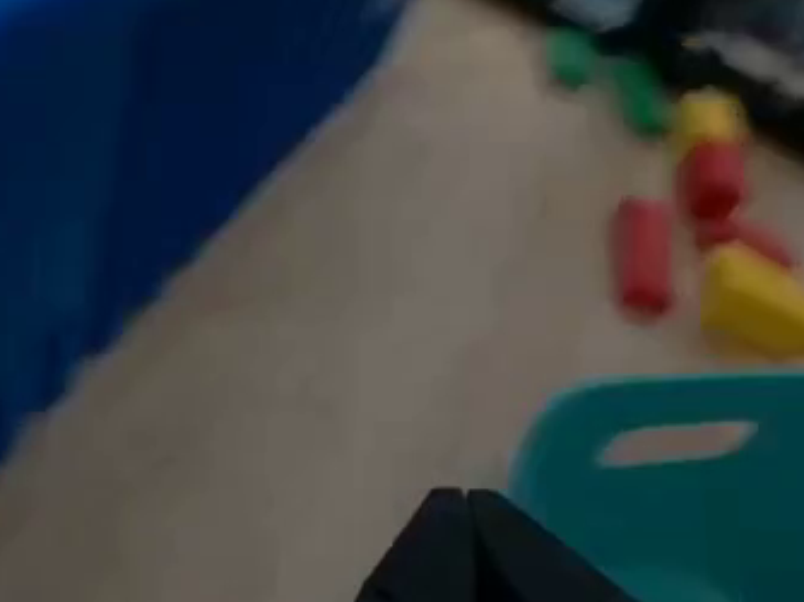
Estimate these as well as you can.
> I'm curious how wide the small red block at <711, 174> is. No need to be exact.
I'd put it at 4 centimeters.
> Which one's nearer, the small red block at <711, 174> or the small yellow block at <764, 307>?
The small yellow block is the nearer one.
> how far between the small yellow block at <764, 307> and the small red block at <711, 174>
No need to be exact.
The distance is about 12 centimeters.
